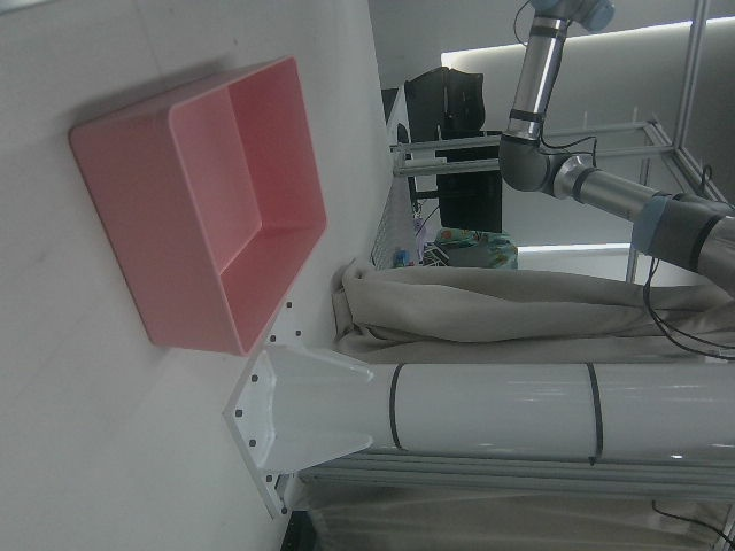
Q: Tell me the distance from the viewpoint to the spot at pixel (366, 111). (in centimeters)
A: 150.8 cm
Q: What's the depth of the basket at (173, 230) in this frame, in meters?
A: 0.451 m
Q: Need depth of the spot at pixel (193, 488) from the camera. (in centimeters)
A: 59.2 cm
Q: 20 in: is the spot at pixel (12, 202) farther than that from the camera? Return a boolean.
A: false
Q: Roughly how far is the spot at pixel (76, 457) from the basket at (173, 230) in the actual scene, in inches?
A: 7.9 in
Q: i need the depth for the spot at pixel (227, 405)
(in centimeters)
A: 67.0 cm
